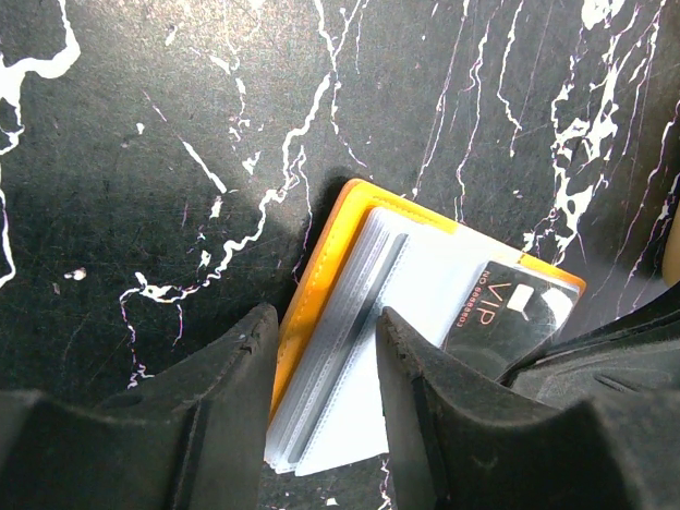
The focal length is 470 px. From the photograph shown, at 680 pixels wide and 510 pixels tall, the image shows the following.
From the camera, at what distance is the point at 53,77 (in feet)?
0.32

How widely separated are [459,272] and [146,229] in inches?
4.18

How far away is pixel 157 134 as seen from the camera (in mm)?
112

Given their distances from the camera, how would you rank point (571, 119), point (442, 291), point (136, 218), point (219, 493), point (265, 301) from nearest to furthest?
point (219, 493), point (136, 218), point (265, 301), point (442, 291), point (571, 119)

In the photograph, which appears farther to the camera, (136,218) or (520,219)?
(520,219)

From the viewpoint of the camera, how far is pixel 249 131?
124mm

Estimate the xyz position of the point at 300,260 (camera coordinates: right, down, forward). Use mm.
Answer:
(-13, 2, 149)

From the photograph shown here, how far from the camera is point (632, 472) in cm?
3.1

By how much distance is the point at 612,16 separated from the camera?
0.602 ft

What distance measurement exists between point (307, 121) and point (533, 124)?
0.10m

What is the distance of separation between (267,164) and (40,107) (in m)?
0.06

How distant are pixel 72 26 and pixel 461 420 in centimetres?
10.5

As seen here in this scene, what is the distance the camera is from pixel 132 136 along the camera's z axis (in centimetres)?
11.0

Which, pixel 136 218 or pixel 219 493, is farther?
pixel 136 218

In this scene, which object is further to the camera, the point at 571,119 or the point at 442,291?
the point at 571,119

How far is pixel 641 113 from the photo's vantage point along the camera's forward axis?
22.0cm

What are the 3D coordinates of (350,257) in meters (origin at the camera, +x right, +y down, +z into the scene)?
(0.003, 0.001, 0.153)

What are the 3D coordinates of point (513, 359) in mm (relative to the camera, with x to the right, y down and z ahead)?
(77, 46, 208)

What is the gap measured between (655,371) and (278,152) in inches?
7.07

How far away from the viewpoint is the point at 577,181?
0.21 metres

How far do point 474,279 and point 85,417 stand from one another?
0.15 m

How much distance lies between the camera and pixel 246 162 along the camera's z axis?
0.13 m

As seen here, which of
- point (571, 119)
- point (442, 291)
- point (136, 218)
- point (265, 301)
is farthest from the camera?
point (571, 119)
